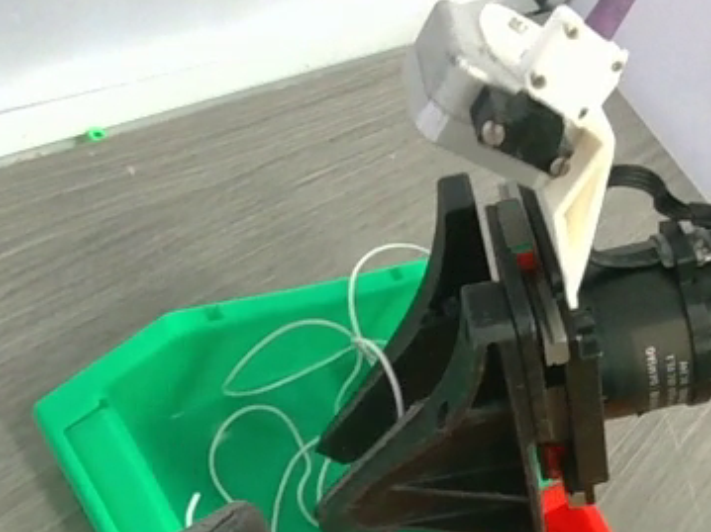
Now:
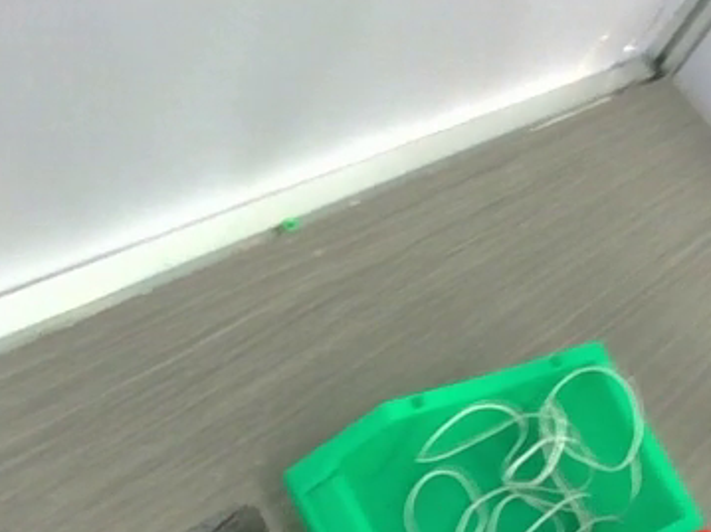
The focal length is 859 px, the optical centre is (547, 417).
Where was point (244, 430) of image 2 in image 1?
[19, 386]
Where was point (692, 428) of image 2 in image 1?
hidden
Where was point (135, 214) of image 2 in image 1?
out of view
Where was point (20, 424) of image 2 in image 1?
out of view
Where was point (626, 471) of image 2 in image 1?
hidden
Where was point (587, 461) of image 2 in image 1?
hidden
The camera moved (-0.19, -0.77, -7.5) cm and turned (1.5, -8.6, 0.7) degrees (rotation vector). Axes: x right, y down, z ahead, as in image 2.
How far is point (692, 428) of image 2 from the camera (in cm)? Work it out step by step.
Same point in image 1: hidden, so can't triangulate
Estimated depth ~ 60.9 cm
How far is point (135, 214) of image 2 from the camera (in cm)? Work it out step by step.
Same point in image 1: out of view, so can't triangulate
Estimated depth ~ 46.7 cm
